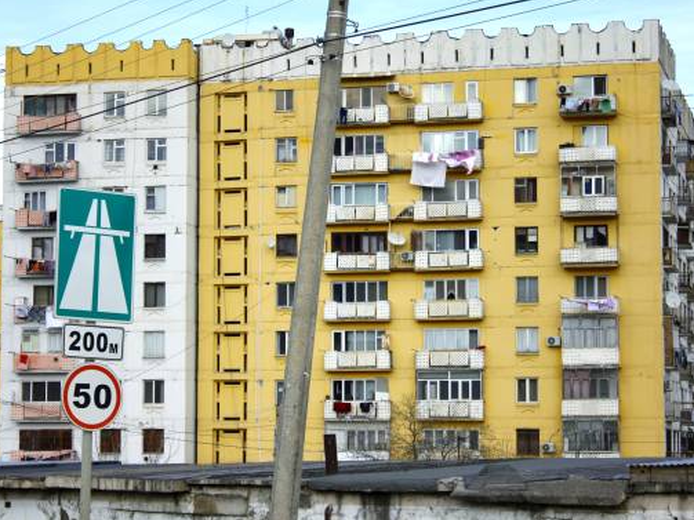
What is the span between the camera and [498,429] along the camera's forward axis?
75084 millimetres

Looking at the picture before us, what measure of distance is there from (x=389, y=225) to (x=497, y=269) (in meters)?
6.15

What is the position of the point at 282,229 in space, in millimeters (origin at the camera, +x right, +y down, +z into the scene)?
(-3500, -1638, 79653)

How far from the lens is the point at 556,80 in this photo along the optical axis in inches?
3019

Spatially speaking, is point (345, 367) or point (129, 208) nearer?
point (129, 208)

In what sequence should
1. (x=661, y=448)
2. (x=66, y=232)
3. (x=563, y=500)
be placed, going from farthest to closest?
(x=661, y=448) > (x=563, y=500) > (x=66, y=232)

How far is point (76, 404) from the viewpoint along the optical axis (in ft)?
38.2

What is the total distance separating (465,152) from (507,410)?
13.5 m

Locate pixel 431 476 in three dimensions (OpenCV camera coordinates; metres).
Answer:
(1.27, 3.28, 22.35)

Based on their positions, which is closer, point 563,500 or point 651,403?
point 563,500

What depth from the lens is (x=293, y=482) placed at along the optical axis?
1263cm

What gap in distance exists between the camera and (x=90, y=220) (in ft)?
39.6

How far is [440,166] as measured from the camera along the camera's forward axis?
252 ft

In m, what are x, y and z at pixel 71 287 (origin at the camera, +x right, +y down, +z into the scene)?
(-2.22, 0.22, 11.85)

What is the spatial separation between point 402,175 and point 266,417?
14.8 metres

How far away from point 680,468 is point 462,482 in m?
2.62

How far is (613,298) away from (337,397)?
15190mm

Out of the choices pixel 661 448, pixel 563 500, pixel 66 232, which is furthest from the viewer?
pixel 661 448

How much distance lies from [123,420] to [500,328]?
814 inches

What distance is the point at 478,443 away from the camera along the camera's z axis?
74.9 m

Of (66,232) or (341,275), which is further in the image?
(341,275)

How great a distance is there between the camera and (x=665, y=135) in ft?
259

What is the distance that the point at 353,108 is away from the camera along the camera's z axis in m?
78.7
